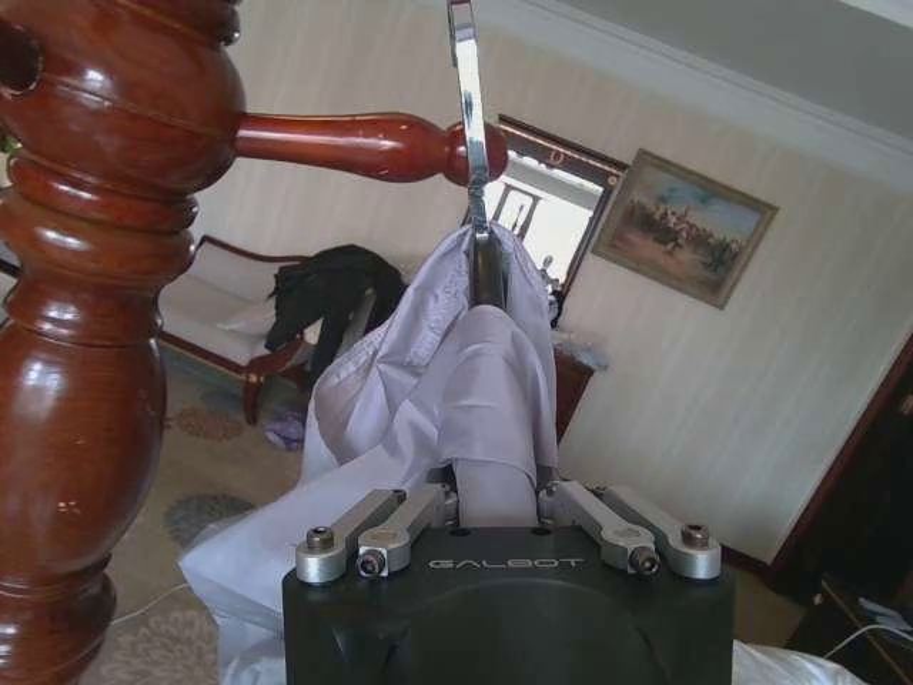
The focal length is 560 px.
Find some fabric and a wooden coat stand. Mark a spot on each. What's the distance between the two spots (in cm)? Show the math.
Fabric: at (324, 286), depth ≈ 258.2 cm
Wooden coat stand: at (121, 93), depth ≈ 19.2 cm
Gap in the image plane ≈ 54.4 cm
Depth gap = 258.2 − 19.2 = 239.0 cm
Straight-line distance = √(gap in the image plane² + depth gap²) = √(54.4² + 239.0²) = 245.1 cm
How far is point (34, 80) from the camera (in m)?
0.18
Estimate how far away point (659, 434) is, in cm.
336.3
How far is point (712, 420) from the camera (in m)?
3.31
